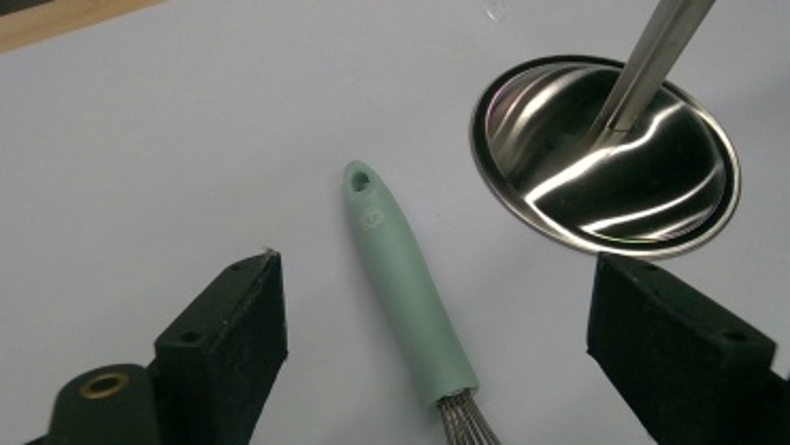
the mint-green handle at 382,231 width estimate (cm)	2.2
lens-to-mint-green handle at 382,231 distance (cm)	20.2
